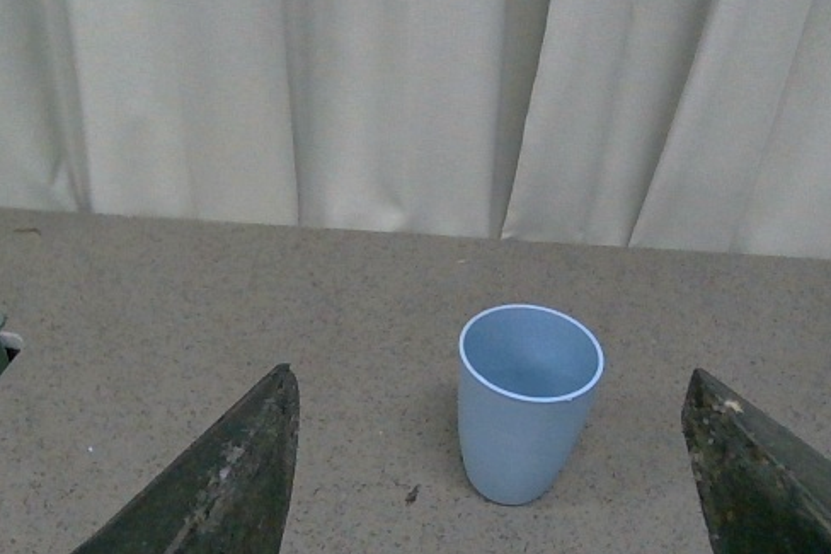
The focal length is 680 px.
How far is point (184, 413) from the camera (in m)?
0.46
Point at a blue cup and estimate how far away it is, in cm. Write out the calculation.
Pixel: (530, 360)
Edges: (531, 305), (531, 500)
Span in the image = 500 - 305 = 195 px
True span ≈ 11.5 cm
Depth = focal length · true span / span in the image = 680 · 11.5 / 195 = 40.1 cm
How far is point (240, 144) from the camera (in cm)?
63.9
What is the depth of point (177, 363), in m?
0.50
